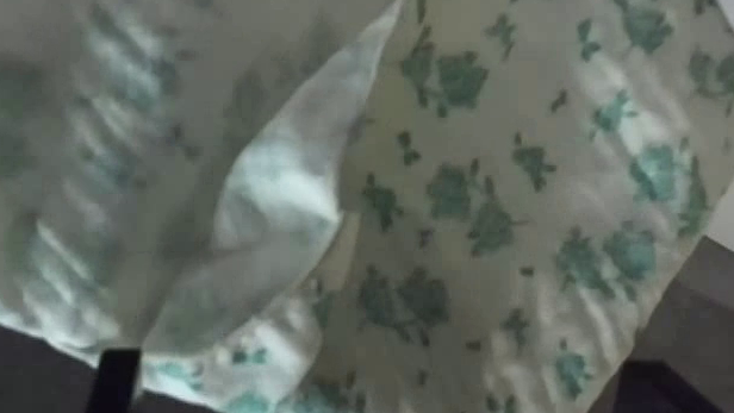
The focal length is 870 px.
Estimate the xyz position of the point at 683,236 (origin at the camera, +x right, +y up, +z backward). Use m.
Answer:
(0.081, -0.009, -0.245)

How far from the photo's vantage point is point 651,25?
248 millimetres

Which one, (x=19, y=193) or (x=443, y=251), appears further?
(x=443, y=251)

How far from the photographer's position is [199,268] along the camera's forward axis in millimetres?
192

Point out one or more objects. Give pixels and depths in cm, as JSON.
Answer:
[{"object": "towel", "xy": [487, 173], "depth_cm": 24.3}]

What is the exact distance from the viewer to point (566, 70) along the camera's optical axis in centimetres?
24.8

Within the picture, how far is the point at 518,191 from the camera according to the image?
0.244 meters

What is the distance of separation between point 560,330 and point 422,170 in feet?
0.178

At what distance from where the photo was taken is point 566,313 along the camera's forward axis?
235 millimetres

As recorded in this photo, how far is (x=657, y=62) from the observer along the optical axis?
0.248m

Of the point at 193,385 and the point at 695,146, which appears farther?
the point at 695,146

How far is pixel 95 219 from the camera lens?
0.605 ft

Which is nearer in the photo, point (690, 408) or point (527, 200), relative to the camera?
point (690, 408)

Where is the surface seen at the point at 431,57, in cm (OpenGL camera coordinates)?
(1.6, 3.9, -24.1)

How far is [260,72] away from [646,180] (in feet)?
0.349

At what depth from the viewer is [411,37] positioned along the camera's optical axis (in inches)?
9.30

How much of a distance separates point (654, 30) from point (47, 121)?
0.519 feet

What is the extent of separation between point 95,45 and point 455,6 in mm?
99
